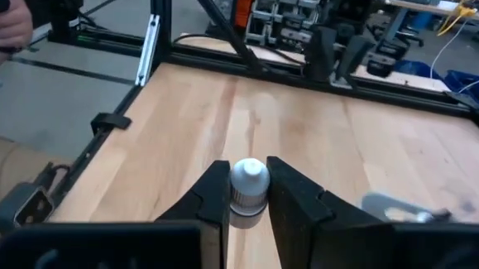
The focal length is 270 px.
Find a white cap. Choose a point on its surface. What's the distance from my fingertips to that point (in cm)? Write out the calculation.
Where the fingertips would meet: at (247, 167), depth ≈ 10.9 cm
White cap: at (248, 174), depth ≈ 9.3 cm
Forward = object depth - fingertip depth = 9.3 - 10.9 = -1.6 cm
Right of the fingertips ≈ -0.1 cm
Down from the fingertips ≈ 0.0 cm
Straight-line distance = sqrt(forward^2 + right^2 + down^2) = sqrt((-1.6)^2 + (-0.1)^2 + 0.0^2) = 1.6 cm
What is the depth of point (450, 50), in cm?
307.7
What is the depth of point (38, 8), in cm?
57.1
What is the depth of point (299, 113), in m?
0.537
